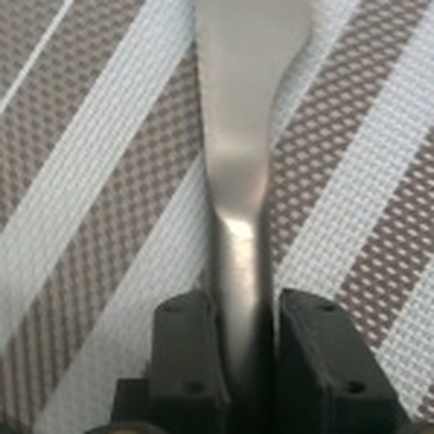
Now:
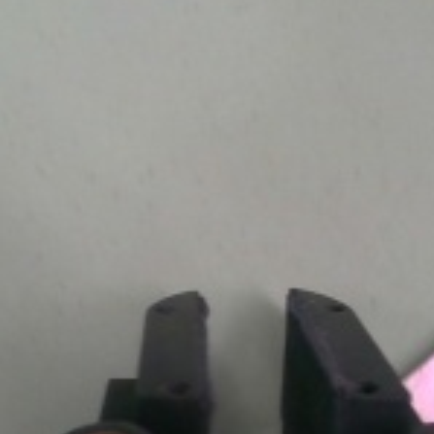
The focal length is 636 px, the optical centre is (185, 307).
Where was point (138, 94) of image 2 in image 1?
out of view
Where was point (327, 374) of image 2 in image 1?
on the gripper
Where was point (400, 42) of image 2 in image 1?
out of view
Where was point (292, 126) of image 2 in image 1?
out of view
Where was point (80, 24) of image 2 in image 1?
out of view
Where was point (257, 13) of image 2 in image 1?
out of view
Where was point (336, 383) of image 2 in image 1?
on the gripper
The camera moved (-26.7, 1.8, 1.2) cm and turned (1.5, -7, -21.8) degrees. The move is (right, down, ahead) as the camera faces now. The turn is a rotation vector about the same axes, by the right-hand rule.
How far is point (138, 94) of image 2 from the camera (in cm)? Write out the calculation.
Same point in image 1: out of view, so can't triangulate
Depth by eye: about 12.3 cm
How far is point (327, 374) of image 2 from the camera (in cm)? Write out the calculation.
Same point in image 1: it moves with the camera, so can't triangulate
Depth by eye: about 7.5 cm
